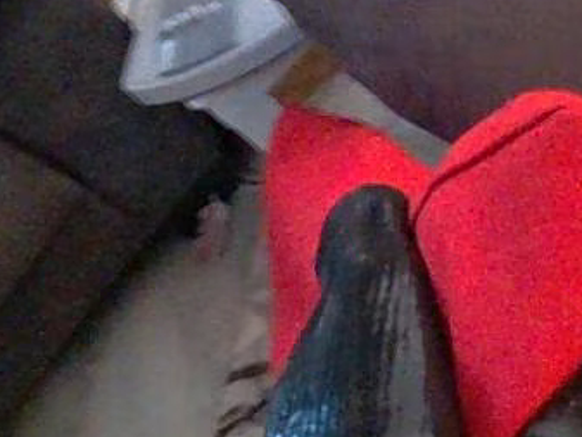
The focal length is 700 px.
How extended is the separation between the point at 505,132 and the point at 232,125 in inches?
28.20

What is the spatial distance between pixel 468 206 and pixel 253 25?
62.2cm

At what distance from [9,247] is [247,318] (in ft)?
1.090

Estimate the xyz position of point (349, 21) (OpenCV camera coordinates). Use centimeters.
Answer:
(2.5, -8.4, 29.7)

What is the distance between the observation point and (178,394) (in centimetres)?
104.1

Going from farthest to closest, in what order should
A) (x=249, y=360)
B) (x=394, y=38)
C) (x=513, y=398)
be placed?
(x=249, y=360)
(x=394, y=38)
(x=513, y=398)

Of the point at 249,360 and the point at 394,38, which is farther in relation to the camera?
the point at 249,360

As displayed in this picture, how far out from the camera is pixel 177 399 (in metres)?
1.038

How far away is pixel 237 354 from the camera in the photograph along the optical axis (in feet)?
3.291

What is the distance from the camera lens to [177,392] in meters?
1.045

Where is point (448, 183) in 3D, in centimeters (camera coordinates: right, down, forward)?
(1.6, -0.3, 6.8)

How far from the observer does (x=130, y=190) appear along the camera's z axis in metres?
1.047

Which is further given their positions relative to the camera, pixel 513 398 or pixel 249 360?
pixel 249 360

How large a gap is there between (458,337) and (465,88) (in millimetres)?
226

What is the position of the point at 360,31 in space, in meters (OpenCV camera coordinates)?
(0.029, -0.079, 0.294)

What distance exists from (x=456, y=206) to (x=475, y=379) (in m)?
0.017

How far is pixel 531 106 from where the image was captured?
6.3cm

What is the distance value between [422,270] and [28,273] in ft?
3.420

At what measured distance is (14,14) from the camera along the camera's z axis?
0.888 m

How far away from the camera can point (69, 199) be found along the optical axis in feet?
3.298

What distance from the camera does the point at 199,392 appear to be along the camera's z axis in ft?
3.331

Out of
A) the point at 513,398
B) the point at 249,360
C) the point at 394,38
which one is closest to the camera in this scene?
the point at 513,398
